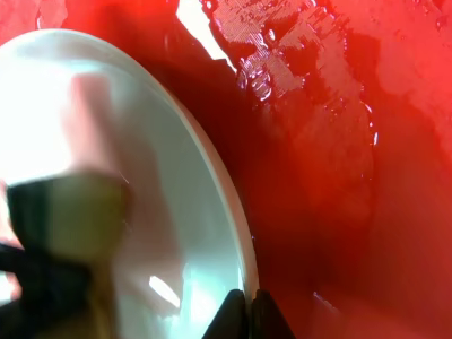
In 3D, how far are the fingertips from the white plate located at <185, 258>, in centimeters? Round it.
Answer: 4 centimeters
